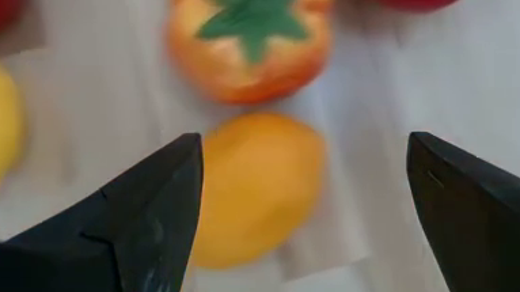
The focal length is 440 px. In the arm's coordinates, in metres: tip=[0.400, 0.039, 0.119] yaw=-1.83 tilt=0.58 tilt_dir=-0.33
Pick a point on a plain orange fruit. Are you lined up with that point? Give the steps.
Plain orange fruit: at (258, 188)
Spot straight below the gripper: (283, 167)
Error right in the image ≈ -0.010 m
Error up in the image ≈ -0.009 m
Image right, in the arm's axes = (cos(yaw), sin(yaw)) = (cos(-1.83), sin(-1.83)) = (-0.256, -0.967)
Image up, in the arm's axes = (-sin(yaw), cos(yaw)) = (0.967, -0.256)
Move = error right · image right + error up · image up = -0.010 · (-0.256, -0.967) + (-0.009) · (0.967, -0.256) = (-0.006, 0.012) m
Goal = tip + move = (0.400, 0.039) + (-0.006, 0.012) = (0.394, 0.051) m
Length of the move = √((-0.006)² + 0.012²) = 0.013 m
Lined up (within 0.02 m)? 0.013 < 0.02, so yes
